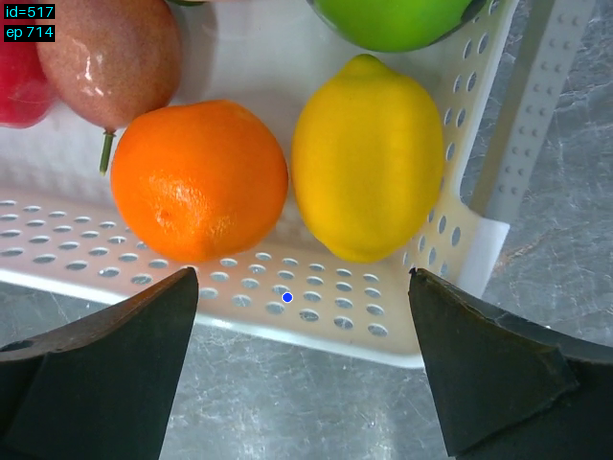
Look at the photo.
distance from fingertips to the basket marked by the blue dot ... 0.9 inches
